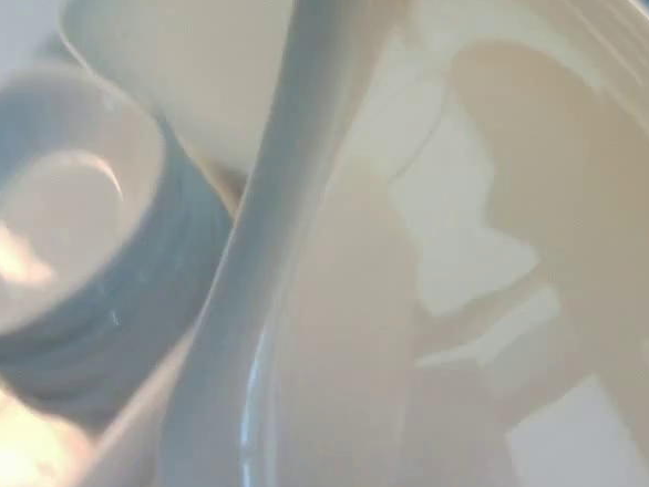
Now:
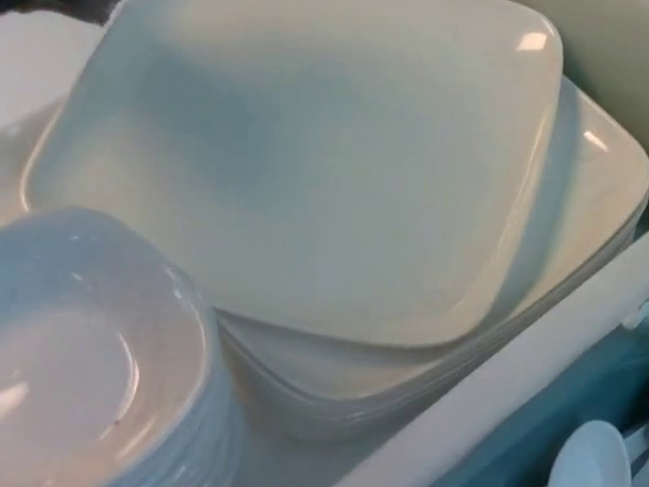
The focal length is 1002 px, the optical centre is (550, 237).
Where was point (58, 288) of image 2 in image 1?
[43, 144]
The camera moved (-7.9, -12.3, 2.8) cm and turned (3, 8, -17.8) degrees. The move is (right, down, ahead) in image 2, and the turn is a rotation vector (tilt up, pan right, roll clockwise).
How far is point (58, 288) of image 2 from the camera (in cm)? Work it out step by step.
In image 1: (43, 144)
Lens distortion: small
Without the rotation = (43, 144) rotated by (-3, -8, 17.8) degrees = (-90, 6)
Parallax in y = 6 − 288 = -282 px
Pixels from centre = 6 − 237 = -231 px
Depth = (focal length × move down − pixels from centre × move ahead) / parallax = (1002 × (-12.3) − (-231) × 2.8) / (-282) = (-12324.6 − (-646.8)) / (-282) = -11677.8 / (-282) = 41.4 cm
